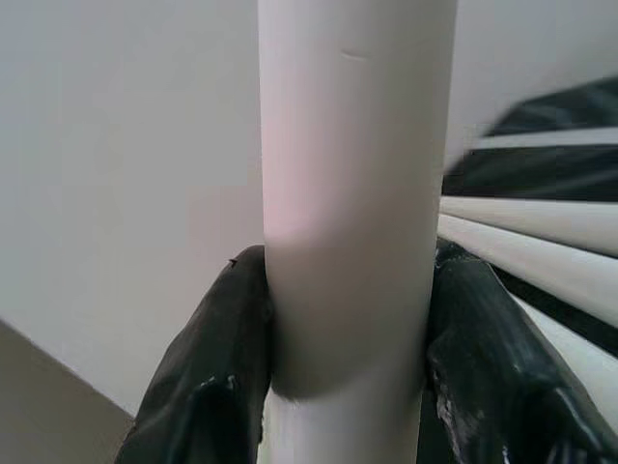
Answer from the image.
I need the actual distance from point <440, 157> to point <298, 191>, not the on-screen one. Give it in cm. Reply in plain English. The estimated distance from point <298, 191> to point <440, 157> is 2.6 cm.
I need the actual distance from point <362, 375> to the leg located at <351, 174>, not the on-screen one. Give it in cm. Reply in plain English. The estimated distance from the leg located at <351, 174> to point <362, 375> is 3.7 cm.
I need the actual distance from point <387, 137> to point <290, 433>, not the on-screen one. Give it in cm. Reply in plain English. The estimated distance from point <290, 433> to point <387, 137> is 6.3 cm.
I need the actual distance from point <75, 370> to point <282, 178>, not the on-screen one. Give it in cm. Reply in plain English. The estimated distance from point <282, 178> to point <75, 370> is 79.2 cm.
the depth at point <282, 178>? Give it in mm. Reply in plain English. From where the picture was taken, point <282, 178> is about 70 mm away.
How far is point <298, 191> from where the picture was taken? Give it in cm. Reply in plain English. The z-distance from the camera to point <298, 191> is 6.8 cm.
